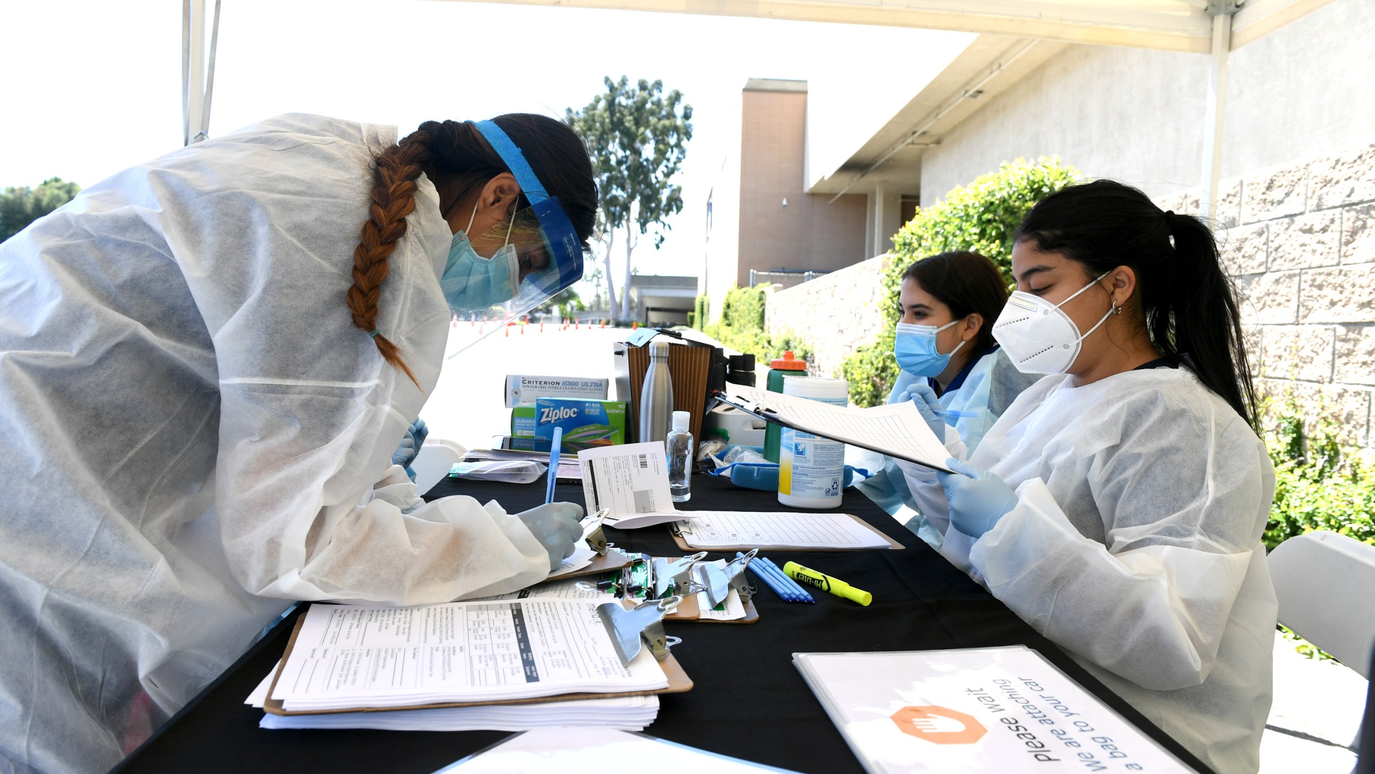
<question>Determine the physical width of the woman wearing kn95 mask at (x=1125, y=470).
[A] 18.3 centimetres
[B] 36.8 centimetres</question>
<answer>[B] 36.8 centimetres</answer>
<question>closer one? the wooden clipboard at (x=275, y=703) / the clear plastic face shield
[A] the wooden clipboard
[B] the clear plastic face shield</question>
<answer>[A] the wooden clipboard</answer>
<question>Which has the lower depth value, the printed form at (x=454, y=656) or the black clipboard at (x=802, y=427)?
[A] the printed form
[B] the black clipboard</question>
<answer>[A] the printed form</answer>
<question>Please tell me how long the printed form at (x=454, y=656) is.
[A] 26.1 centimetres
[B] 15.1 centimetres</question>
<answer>[A] 26.1 centimetres</answer>
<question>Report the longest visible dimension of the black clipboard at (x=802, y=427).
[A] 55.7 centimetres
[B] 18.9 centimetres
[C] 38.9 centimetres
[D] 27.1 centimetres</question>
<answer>[D] 27.1 centimetres</answer>
